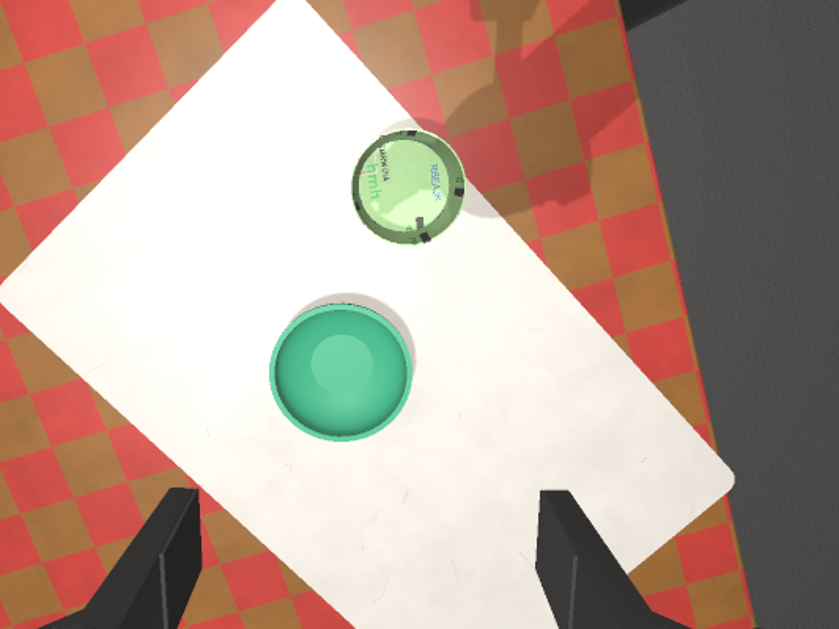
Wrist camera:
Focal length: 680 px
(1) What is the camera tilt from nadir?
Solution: 13 degrees
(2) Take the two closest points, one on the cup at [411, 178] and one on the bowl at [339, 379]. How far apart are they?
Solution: 0.05 metres
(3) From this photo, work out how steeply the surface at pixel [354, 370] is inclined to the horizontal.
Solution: 0 degrees
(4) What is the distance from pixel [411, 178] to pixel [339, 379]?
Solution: 0.16 metres
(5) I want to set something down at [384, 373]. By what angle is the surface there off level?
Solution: 26 degrees
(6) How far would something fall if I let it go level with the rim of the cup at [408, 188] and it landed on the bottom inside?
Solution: 0.05 metres
